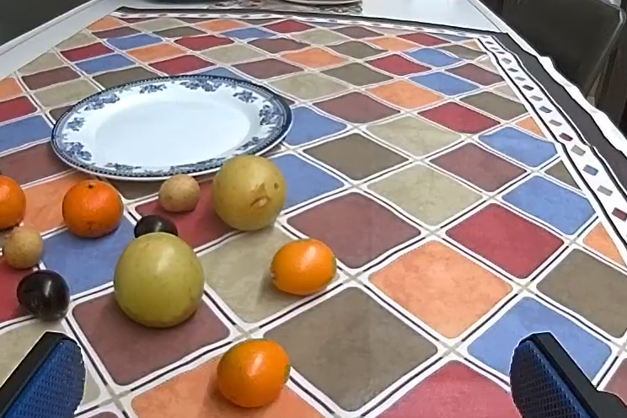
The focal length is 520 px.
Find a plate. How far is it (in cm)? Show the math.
Pixel: (161, 128)
Opposite edges: (50, 142), (289, 111)
Apparent size = √((289 - 50)² + (142 - 111)²) = 241 px
Physical size ≈ 21.5 cm
Distance = focal length × physical size / apparent size = 520 × 21.5 / 241 = 46.4 cm
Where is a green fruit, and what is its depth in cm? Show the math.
Pixel: (156, 280)
Opposite edges: (158, 233), (158, 328)
Apparent size = 328 - 233 = 95 px
Physical size ≈ 4.8 cm
Distance = focal length × physical size / apparent size = 520 × 4.8 / 95 = 26.3 cm
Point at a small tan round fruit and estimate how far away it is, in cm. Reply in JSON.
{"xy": [179, 192], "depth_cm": 34.1}
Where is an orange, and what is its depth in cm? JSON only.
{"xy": [254, 367], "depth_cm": 21.4}
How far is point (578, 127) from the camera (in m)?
0.520
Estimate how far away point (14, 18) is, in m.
0.946
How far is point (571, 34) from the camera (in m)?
0.783
